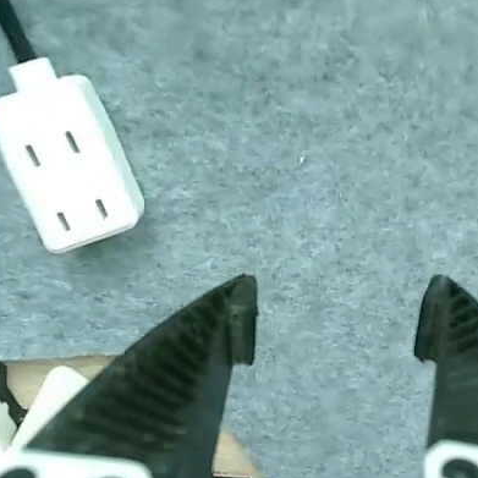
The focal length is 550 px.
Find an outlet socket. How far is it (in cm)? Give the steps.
Location: (65, 159)
Edges: (24, 64), (99, 239)
Size in pixels = √((99 - 24)² + (239 - 64)²) = 190 px
Real size ≈ 5.7 cm
Distance from the camera = focal length × real size / size in pixels = 550 × 5.7 / 190 = 16.5 cm
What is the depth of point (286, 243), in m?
0.20
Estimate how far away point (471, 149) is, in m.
0.20
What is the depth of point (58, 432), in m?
0.08
